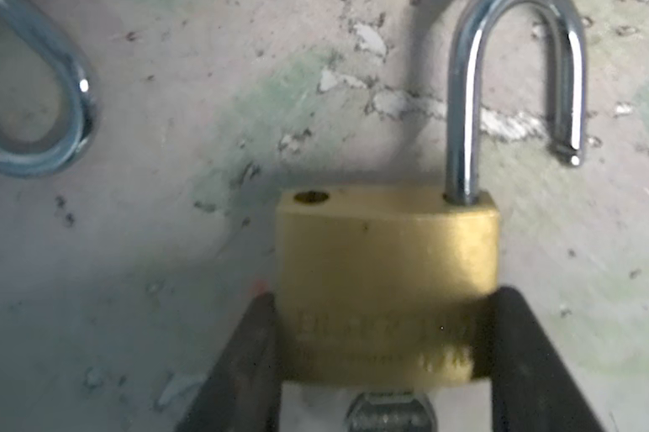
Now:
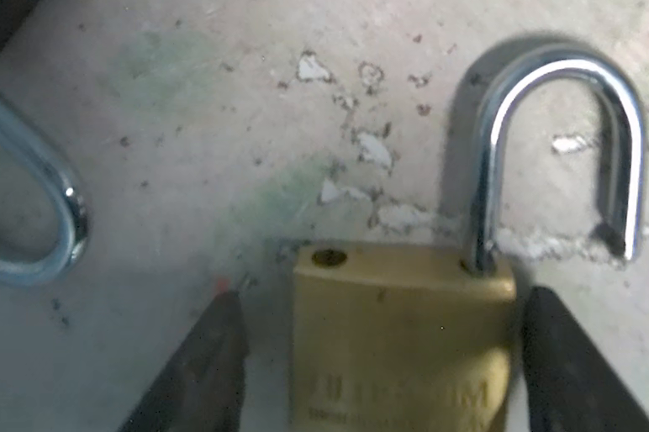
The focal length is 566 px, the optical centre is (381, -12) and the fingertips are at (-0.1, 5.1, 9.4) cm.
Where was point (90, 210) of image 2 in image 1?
[98, 104]
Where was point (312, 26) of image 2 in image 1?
out of view
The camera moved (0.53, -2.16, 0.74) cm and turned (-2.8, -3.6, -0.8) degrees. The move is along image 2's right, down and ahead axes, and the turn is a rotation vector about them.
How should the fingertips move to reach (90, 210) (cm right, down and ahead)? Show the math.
In image 1: (98, 104)
Lens distortion: small
Without the rotation = (98, 104) rotated by (2.8, 3.6, 0.8) degrees = (142, 69)
Shift in y = 69 − 210 = -141 px
Pixels from centre = 69 − (-12) = 81 px
Depth = (focal length × move down − pixels from centre × move ahead) ÷ shift = (566 × (-2.16) − 81 × 0.74) ÷ (-141) = (-1222.56 − 59.94) ÷ (-141) = -1282.5 ÷ (-141) = 9.1 cm
Right of the camera ≈ -4.7 cm
Down from the camera ≈ 3.3 cm
Offset = (right, down, depth) − fingertips = (-4.7, 3.3, 9.1) − (-0.1, 5.1, 9.4) = (-4.6, -1.8, -0.3) cm
Between the fingers? maybe
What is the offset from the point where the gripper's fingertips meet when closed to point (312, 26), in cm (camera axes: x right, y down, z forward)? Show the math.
In image 1: out of view, so can't triangulate
Depth by eye ≈ 9.3 cm
Right of the camera = (x − centre x) × depth ÷ focal length = (312 − 381) × 9.3 ÷ 566 = -1.1 cm
Down from the camera = (y − centre y) × depth ÷ focal length = (26 − (-12)) × 9.3 ÷ 566 = 0.6 cm
Offset = (right, down, depth) − fingertips = (-1.1, 0.6, 9.3) − (-0.1, 5.1, 9.4) = (-1.0, -4.5, -0.1) cm
Between the fingers? no
